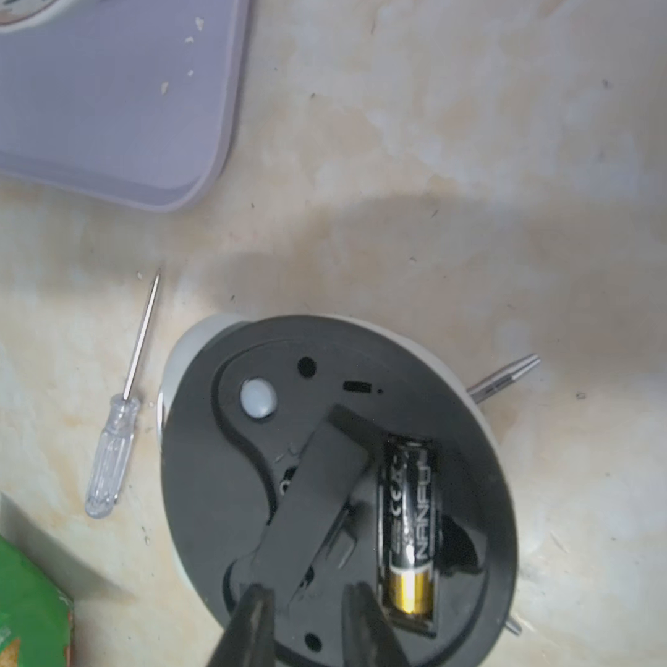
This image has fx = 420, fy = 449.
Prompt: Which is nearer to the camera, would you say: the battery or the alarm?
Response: battery

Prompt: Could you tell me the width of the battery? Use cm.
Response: 1.7

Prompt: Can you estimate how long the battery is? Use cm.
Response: 5.0

